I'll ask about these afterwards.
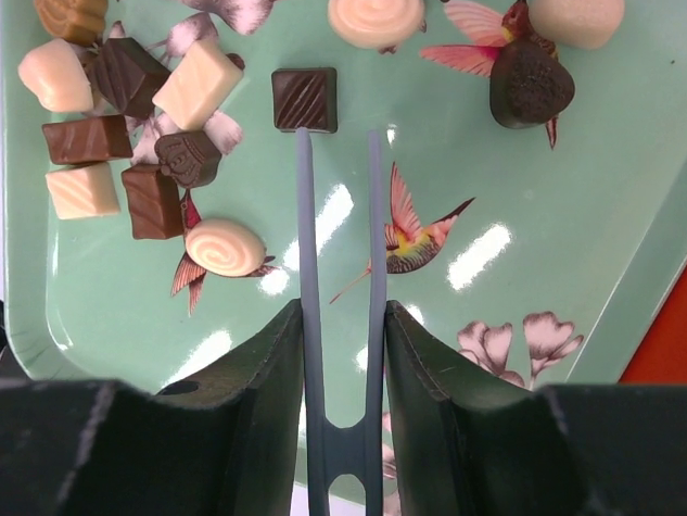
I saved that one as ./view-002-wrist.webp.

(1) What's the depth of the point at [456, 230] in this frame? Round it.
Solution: approximately 0.20 m
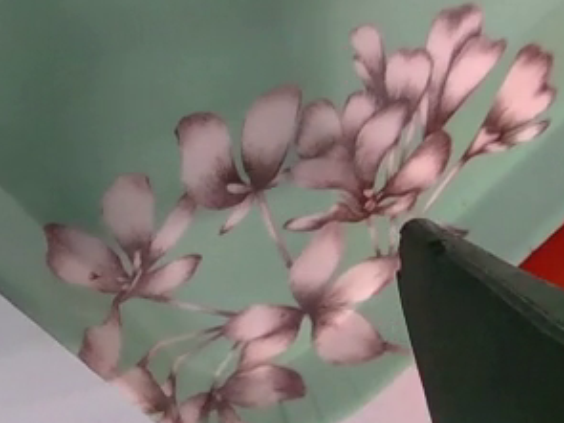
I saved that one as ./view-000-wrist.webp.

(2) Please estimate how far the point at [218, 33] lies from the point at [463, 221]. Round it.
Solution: approximately 0.10 m
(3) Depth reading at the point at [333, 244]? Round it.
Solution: approximately 0.20 m
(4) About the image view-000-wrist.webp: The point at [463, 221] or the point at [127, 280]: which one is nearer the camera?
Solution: the point at [127, 280]
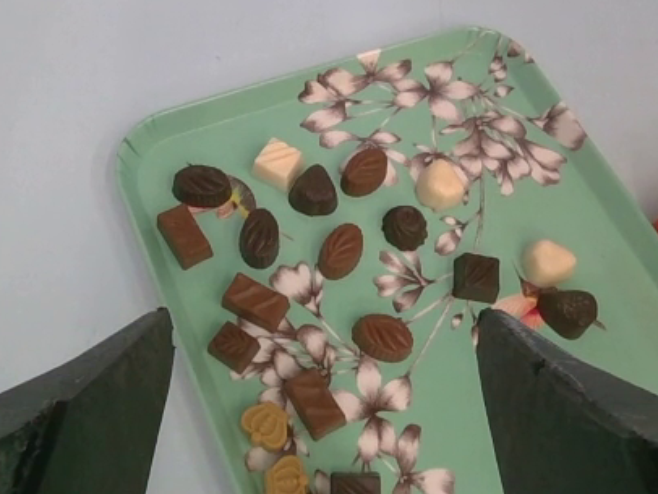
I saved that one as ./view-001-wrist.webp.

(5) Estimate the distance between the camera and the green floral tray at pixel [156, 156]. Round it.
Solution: approximately 0.40 m
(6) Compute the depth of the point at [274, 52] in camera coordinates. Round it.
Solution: approximately 0.46 m
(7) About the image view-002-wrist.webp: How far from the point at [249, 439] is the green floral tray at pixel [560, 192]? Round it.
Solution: approximately 0.17 m
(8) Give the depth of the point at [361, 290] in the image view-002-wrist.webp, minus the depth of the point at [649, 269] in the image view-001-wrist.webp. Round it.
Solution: -0.20 m
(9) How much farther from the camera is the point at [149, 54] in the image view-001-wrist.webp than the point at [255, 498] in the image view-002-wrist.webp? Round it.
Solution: 0.37 m
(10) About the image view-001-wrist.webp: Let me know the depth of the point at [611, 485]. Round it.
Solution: approximately 0.08 m
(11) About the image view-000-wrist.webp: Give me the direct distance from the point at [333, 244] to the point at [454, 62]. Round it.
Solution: approximately 0.05 m
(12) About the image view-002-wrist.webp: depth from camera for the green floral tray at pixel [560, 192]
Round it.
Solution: approximately 0.18 m
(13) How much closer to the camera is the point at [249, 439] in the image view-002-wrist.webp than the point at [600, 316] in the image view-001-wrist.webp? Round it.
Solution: 0.33 m
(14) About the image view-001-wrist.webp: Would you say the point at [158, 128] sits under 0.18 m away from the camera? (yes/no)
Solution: no
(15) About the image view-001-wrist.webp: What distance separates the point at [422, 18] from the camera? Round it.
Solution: approximately 0.49 m
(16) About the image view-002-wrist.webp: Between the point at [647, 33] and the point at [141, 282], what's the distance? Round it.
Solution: approximately 0.26 m
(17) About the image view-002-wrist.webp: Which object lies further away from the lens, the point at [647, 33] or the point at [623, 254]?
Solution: the point at [623, 254]
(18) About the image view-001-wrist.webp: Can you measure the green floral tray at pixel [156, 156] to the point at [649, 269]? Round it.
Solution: approximately 0.33 m
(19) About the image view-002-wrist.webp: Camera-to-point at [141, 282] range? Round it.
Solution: approximately 0.23 m
